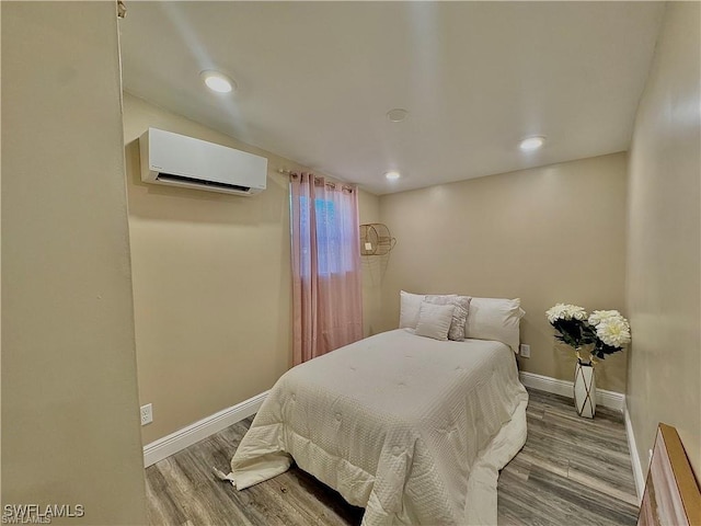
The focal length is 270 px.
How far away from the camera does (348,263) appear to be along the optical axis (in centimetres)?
310

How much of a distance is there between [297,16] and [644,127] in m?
1.85

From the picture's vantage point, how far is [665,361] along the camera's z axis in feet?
3.44

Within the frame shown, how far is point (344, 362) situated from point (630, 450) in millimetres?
1925

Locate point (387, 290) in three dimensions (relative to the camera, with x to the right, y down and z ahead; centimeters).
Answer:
(50, 38, 375)

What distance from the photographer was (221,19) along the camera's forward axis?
108cm

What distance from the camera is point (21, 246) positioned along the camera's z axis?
409 millimetres

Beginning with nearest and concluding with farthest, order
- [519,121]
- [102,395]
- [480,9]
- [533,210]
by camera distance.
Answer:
[102,395], [480,9], [519,121], [533,210]

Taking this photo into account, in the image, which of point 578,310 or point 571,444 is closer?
point 571,444

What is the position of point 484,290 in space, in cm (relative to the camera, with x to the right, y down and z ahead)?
(145, 30, 296)

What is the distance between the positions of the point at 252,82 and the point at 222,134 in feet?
2.53

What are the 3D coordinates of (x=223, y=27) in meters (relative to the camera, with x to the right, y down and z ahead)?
(-0.52, -0.96, 1.12)

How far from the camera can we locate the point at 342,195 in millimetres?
3057

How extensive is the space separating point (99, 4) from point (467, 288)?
3217mm

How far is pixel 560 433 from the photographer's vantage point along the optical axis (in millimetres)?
2000

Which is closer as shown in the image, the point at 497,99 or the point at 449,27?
the point at 449,27

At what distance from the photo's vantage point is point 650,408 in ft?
4.26

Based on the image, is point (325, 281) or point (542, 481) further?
point (325, 281)

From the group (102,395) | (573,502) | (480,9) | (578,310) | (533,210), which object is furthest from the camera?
(533,210)

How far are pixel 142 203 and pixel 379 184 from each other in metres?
2.35

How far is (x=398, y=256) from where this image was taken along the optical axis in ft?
11.9

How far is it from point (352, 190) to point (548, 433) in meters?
2.78

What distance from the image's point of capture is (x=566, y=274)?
2.53m
